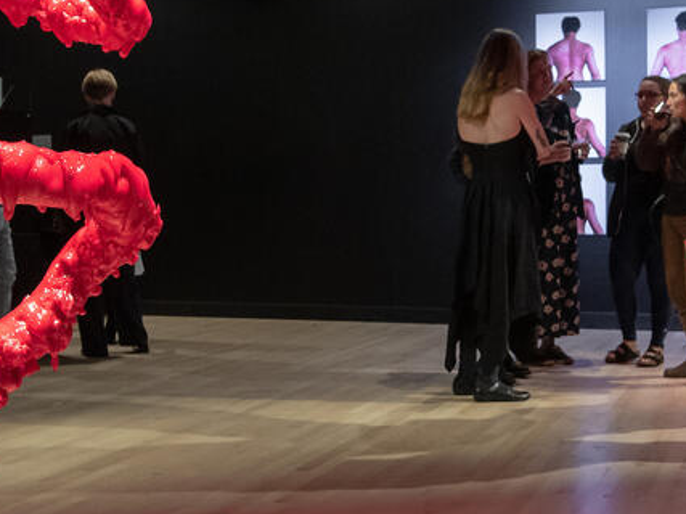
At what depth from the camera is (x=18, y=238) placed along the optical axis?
742cm

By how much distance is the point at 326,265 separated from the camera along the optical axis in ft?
29.4

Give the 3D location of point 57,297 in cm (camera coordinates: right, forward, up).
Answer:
(-47, 213, -7)

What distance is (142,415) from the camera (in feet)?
16.3

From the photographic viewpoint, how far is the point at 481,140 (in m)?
4.94

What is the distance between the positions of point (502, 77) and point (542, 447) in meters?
1.49

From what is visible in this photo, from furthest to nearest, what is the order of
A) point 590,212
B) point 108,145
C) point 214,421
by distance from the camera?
point 590,212
point 108,145
point 214,421

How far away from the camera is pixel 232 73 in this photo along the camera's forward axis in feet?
30.3

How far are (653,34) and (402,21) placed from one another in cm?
172

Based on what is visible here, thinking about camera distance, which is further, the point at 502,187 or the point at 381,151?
the point at 381,151

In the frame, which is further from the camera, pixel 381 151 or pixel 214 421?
pixel 381 151

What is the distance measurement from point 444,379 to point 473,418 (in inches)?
44.7

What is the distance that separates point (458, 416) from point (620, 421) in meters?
0.61

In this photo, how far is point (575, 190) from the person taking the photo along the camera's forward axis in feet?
20.1

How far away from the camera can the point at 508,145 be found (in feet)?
16.1

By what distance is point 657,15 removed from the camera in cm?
799

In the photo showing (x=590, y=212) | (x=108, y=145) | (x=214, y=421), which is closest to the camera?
(x=214, y=421)

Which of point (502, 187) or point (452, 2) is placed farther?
point (452, 2)

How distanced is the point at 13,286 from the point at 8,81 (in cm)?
338

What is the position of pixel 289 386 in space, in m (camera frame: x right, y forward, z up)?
(-0.23, 5.76, -0.58)

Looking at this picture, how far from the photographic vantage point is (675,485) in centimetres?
356

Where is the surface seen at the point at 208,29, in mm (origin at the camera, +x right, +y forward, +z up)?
(-971, 9272, 1651)

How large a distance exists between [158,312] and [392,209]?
77.2 inches
